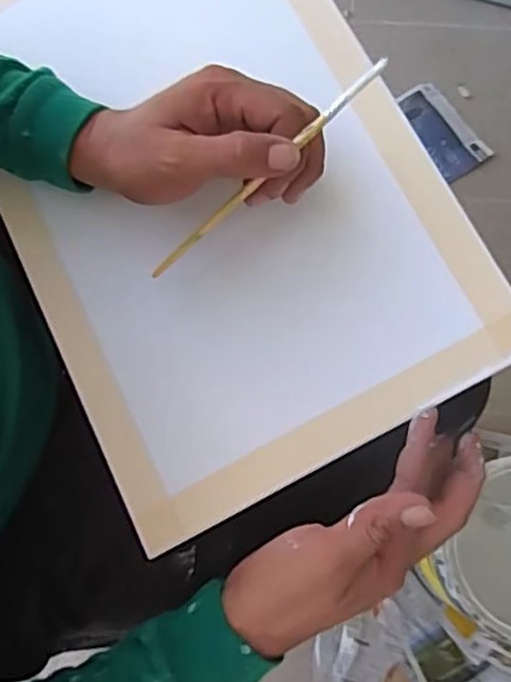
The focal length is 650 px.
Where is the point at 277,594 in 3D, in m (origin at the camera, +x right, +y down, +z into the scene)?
(0.012, 0.124, 0.334)

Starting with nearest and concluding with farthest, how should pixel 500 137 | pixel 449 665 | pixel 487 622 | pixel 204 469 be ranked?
1. pixel 204 469
2. pixel 487 622
3. pixel 449 665
4. pixel 500 137

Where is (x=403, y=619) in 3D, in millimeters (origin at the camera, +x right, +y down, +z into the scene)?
(173, 319, 769)

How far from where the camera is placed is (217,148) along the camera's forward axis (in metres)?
0.32

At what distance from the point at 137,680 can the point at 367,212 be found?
0.926 ft

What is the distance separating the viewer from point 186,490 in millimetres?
391

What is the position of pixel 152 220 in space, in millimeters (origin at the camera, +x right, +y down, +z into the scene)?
(-64, -77, 410)

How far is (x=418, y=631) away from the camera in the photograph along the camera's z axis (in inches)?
30.09

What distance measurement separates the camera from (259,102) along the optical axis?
1.102 feet

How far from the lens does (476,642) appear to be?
2.480ft

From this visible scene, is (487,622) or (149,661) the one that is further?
(487,622)

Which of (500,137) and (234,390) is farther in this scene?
(500,137)

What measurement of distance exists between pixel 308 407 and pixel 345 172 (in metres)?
0.14

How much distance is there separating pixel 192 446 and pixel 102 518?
0.08m

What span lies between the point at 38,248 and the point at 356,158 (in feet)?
0.68

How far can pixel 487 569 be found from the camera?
77.6cm

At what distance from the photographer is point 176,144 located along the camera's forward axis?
329mm

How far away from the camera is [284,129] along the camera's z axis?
337 millimetres

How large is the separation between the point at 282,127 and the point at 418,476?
0.676ft

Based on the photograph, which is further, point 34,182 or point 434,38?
point 434,38

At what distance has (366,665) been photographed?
2.463 ft

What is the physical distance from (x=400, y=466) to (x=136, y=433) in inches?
6.17

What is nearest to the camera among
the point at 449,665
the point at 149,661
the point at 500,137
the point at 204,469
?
the point at 149,661
